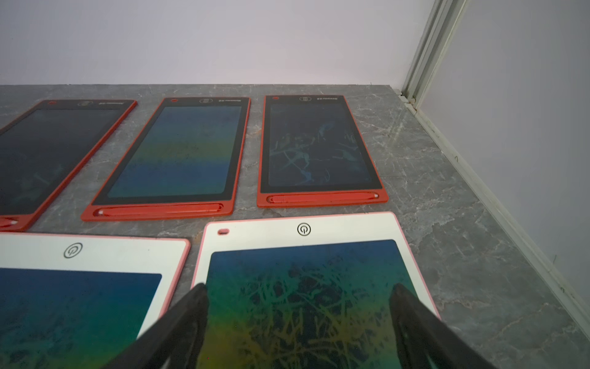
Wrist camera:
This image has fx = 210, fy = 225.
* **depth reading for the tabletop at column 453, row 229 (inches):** 8.2
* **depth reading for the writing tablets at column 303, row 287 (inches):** 6.5
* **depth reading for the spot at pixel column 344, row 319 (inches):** 6.0
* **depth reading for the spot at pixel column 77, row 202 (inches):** 8.5
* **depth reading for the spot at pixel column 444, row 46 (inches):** 14.1
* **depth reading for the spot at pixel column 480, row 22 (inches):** 11.9
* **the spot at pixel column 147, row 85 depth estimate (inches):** 15.0
